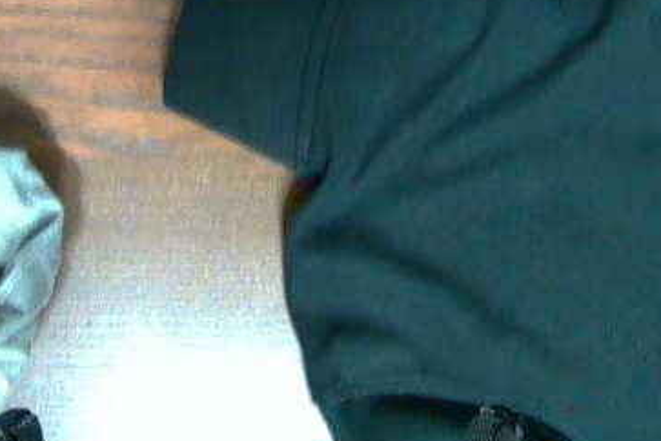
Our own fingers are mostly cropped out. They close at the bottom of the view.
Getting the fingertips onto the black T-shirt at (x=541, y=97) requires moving 13.1 cm right, 0.7 cm up and 20.0 cm forward.
